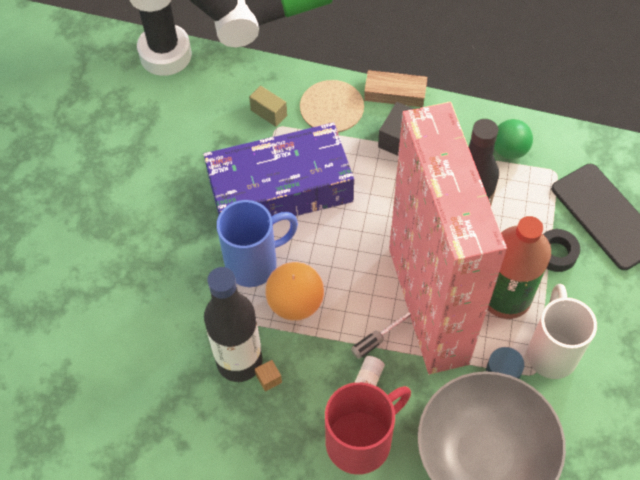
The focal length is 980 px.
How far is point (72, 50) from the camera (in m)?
1.515
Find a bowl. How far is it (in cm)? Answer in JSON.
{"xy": [490, 431], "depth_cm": 120.5}
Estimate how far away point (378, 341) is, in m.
1.252
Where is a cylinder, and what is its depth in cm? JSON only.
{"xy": [506, 362], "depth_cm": 122.4}
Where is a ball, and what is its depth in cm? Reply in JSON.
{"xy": [513, 139], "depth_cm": 135.9}
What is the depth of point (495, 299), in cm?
125.0
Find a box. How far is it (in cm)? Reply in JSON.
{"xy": [284, 172], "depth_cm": 132.5}
